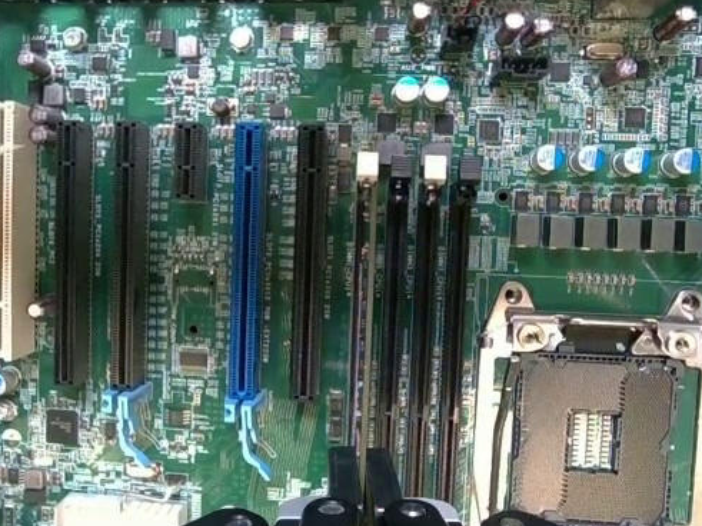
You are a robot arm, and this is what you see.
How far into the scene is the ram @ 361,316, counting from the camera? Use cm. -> 19.2 cm.
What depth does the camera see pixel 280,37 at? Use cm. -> 18.7 cm.
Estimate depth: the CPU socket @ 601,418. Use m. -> 0.192 m.
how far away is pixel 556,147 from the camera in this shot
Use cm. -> 18.1 cm.
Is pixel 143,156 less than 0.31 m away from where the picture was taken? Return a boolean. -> True
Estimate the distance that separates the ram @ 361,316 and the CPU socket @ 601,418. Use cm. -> 8.6 cm.
